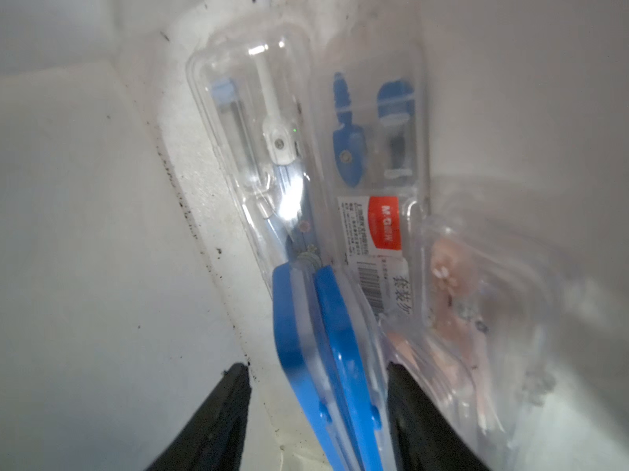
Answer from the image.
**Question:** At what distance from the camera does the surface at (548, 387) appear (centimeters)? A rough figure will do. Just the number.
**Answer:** 10

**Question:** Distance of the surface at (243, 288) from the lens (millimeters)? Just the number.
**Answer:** 162

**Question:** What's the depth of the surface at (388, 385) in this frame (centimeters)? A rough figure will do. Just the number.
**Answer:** 9

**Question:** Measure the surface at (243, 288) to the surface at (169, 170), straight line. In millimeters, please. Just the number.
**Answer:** 74

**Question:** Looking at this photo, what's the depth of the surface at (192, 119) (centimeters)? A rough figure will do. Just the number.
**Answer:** 12

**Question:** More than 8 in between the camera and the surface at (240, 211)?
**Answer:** No.

